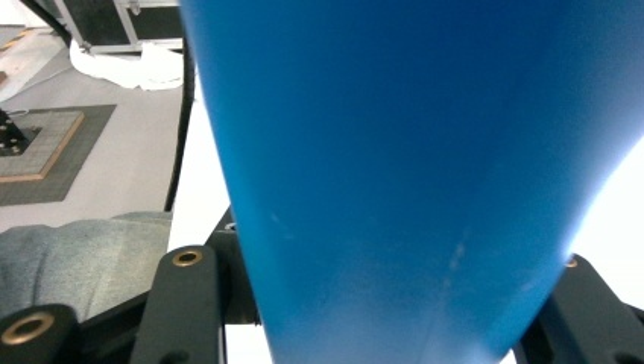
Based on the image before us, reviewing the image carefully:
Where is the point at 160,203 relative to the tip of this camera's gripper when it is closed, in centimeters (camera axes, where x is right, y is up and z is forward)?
(-52.2, -6.5, 93.6)

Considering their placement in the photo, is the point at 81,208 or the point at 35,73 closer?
the point at 81,208

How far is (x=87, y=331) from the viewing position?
0.211ft

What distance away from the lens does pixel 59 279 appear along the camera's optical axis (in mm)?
296

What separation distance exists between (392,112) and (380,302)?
0.035 metres

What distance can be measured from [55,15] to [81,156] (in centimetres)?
79.0

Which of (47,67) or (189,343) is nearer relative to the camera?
(189,343)

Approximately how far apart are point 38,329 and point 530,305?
89mm

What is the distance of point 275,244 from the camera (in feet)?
0.173

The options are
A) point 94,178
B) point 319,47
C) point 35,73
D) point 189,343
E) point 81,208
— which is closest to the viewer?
point 319,47

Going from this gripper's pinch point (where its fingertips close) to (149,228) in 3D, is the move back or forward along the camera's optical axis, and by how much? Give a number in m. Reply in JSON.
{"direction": "forward", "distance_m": 0.234}

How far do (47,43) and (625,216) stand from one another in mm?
2342

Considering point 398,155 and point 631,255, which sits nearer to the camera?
point 398,155

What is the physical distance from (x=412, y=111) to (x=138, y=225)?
0.376m

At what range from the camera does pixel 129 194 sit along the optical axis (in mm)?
1076

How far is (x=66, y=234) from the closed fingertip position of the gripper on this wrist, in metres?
0.346

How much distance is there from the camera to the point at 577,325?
0.058 m

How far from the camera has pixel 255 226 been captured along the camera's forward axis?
0.171ft

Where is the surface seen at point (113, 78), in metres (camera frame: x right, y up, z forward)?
(-0.970, 0.483, 1.526)

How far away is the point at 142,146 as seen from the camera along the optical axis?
124.3cm

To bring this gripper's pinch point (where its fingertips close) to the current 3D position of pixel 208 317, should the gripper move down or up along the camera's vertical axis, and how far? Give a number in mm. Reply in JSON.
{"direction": "down", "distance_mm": 18}

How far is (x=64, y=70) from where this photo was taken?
162.9cm

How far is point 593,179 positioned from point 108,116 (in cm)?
165.3

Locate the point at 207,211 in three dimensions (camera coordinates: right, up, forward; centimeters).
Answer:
(-8.2, -2.2, 23.8)

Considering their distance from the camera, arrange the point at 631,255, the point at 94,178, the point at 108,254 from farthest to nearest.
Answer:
the point at 94,178 > the point at 108,254 > the point at 631,255

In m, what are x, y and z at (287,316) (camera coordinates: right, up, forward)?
(-0.007, -0.026, 0.065)

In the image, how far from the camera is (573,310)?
61 millimetres
